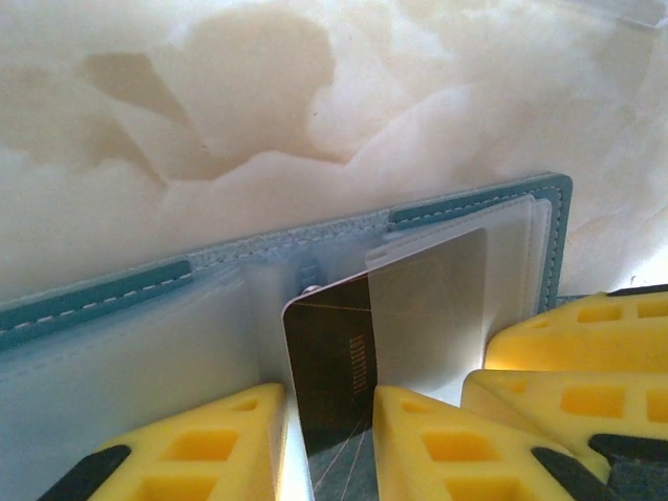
The direct distance between the surface at 436,319 and the surface at 640,71 works out to 8.9 centimeters.
Between the surface at 640,71 and the surface at 295,368, the one that lies farther from the camera is the surface at 640,71.
Relative to the camera, the surface at 159,221 sits at a depth of 7.1 centimeters.
The dark card at 323,366 appears at a camera distance of 8.9 centimeters.
The distance from the camera to the surface at 436,319 is 10.2 centimeters.
Along the camera's viewing axis, the surface at 14,373 is 6.6 centimeters out.
The z-distance from the camera to the surface at 163,276 is 7.3 centimeters.
The distance separating the dark card at 323,366 and the surface at 159,221 is roughly 4.5 centimeters.
